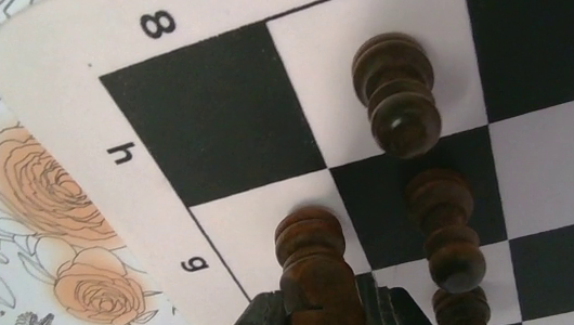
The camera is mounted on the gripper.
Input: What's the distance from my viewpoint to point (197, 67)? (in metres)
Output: 0.096 metres.
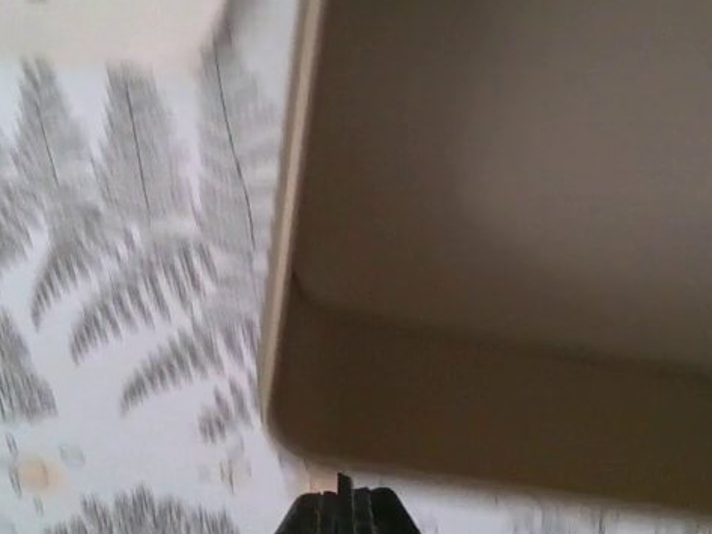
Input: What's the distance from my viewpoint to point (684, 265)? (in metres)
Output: 0.148 metres.
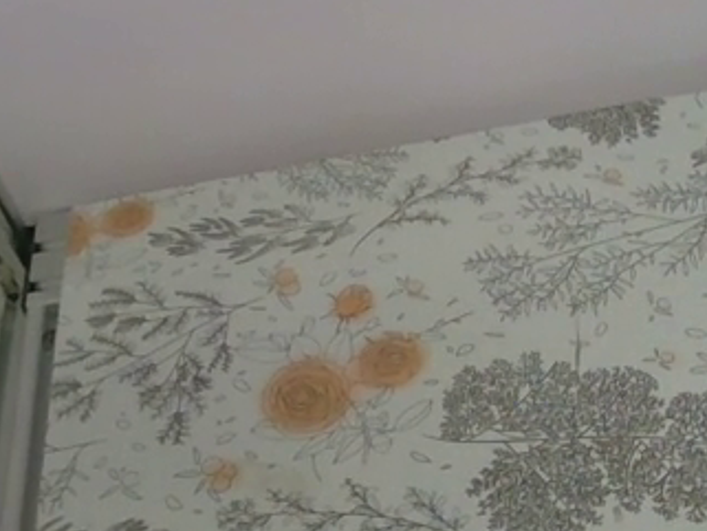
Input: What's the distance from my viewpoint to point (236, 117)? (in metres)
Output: 0.511 metres.
